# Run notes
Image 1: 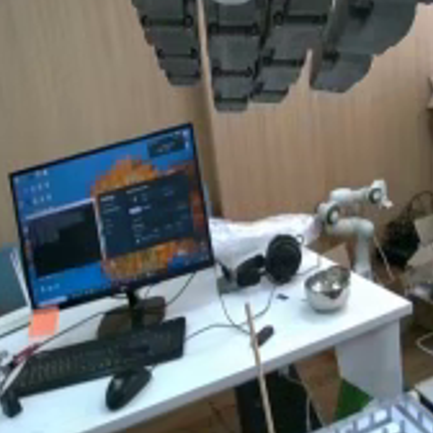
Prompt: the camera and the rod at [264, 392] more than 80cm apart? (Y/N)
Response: N

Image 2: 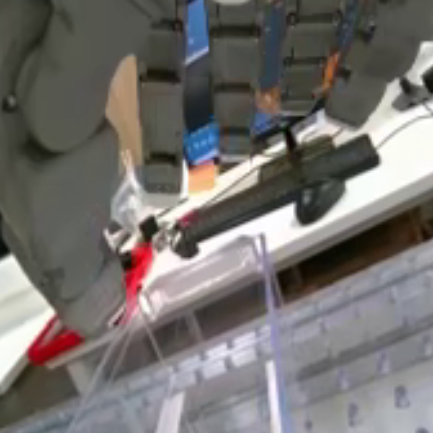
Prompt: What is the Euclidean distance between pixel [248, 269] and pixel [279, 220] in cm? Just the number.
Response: 42.6

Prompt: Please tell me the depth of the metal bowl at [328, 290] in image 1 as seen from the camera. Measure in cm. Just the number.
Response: 83.7

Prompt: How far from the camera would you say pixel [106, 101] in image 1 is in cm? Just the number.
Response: 261.4

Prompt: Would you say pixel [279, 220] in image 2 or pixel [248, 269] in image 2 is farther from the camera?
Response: pixel [279, 220] in image 2

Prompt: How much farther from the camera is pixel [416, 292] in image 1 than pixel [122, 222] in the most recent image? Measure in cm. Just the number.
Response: 99.3

